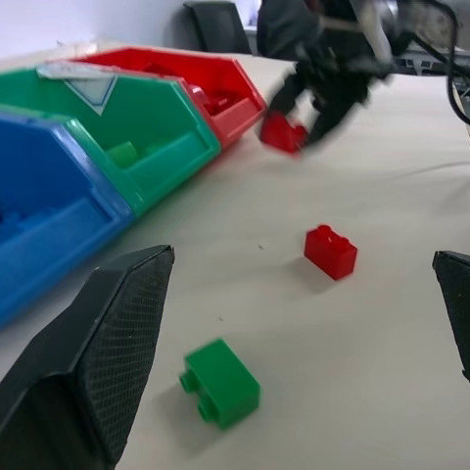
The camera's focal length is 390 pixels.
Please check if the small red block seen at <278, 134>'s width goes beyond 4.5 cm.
No.
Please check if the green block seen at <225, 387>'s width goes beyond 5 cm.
No.
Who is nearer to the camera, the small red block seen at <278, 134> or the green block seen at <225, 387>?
green block
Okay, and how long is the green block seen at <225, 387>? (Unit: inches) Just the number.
1.3
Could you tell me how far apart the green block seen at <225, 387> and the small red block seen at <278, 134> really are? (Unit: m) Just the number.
0.223
